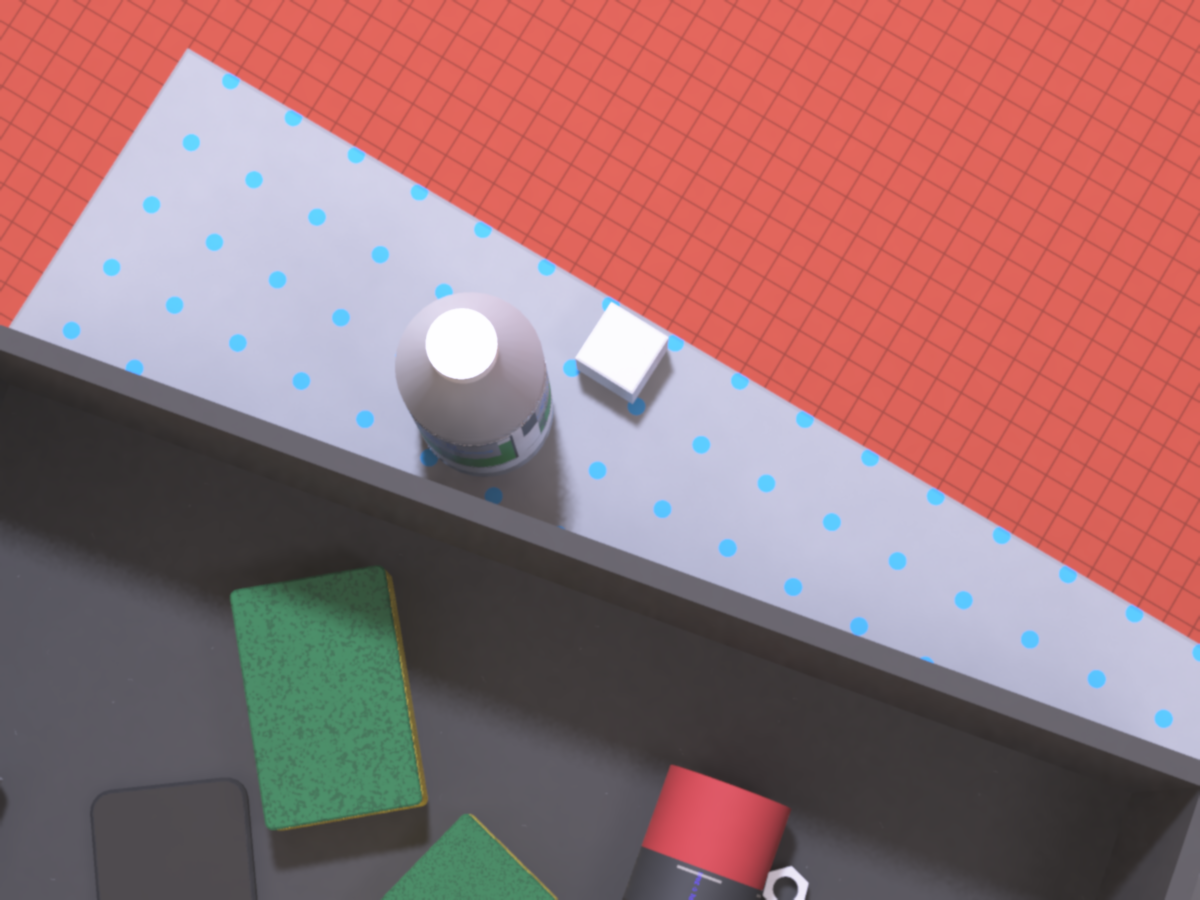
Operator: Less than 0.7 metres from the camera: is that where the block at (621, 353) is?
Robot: no
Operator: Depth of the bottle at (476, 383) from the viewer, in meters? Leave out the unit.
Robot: 1.18
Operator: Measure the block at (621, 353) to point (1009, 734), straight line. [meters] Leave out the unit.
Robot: 0.26
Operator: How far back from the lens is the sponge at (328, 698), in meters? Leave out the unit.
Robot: 1.28
